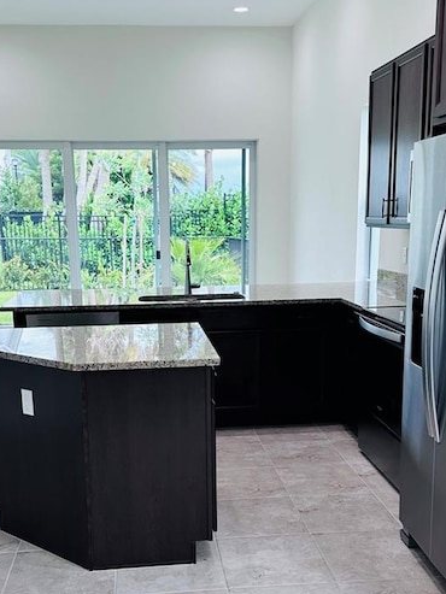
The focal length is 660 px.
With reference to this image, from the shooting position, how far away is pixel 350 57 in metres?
5.71

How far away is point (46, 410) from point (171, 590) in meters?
0.86

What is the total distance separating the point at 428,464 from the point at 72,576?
146 cm

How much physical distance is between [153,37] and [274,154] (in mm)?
1835

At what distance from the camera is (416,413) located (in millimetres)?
2587

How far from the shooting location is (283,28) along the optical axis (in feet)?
25.3

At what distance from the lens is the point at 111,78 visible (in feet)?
24.7

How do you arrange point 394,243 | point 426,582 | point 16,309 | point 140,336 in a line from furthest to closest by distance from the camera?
point 394,243, point 16,309, point 140,336, point 426,582

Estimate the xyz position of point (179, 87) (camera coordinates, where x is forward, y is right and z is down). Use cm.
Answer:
(764, -50, -233)

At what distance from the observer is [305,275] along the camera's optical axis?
7.25 metres

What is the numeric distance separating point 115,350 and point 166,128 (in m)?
5.46

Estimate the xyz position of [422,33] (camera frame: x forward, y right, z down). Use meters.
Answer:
(4.28, 1.22, -1.61)

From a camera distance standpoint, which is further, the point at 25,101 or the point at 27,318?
the point at 25,101

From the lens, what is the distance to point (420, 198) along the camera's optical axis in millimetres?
2596

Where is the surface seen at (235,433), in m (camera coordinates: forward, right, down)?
(4.29, 0.08, 0.90)

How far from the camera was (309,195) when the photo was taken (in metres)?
7.09

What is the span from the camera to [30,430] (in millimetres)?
2666

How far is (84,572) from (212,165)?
597 cm

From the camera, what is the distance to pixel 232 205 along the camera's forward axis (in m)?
7.95

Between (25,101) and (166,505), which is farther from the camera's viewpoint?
(25,101)

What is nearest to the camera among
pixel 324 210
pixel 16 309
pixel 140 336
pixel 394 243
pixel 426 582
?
pixel 426 582

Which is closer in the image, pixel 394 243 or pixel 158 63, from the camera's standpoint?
pixel 394 243

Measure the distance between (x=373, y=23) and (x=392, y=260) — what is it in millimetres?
1771
